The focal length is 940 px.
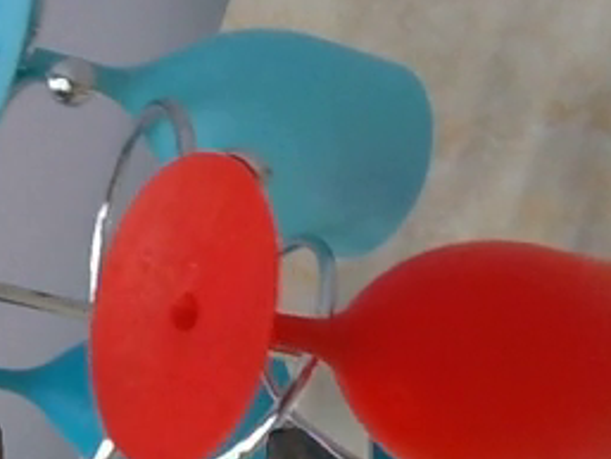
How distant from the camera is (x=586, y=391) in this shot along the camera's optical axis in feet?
0.852

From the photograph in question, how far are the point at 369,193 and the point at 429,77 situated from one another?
0.195 meters

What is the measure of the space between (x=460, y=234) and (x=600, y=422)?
0.729ft

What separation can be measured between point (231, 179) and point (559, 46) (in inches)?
11.43

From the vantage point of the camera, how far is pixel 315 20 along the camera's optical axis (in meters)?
0.615

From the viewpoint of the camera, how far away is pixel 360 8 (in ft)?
1.907

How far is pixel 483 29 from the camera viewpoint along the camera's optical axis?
501 mm

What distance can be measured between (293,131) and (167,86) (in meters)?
0.046

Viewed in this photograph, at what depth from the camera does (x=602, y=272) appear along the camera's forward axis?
0.284 metres

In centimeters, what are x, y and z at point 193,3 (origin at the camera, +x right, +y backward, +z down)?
(-9.1, -75.5, -18.0)

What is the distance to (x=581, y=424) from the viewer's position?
0.853ft

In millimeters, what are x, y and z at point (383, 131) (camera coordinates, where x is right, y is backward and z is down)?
(27, -345, -34)

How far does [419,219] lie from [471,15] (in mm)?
109

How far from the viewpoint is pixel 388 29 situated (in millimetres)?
557

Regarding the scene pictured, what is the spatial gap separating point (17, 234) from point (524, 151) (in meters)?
0.415

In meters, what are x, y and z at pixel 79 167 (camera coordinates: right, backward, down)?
(-0.180, -0.732, -0.050)

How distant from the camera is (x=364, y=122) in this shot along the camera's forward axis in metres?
0.340

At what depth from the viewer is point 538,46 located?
47.2cm
